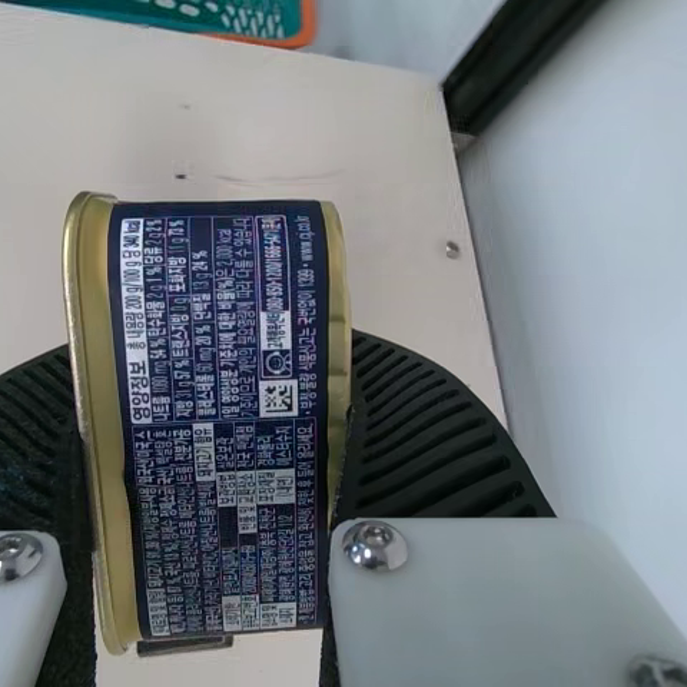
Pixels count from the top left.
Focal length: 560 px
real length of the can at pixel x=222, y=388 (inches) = 3
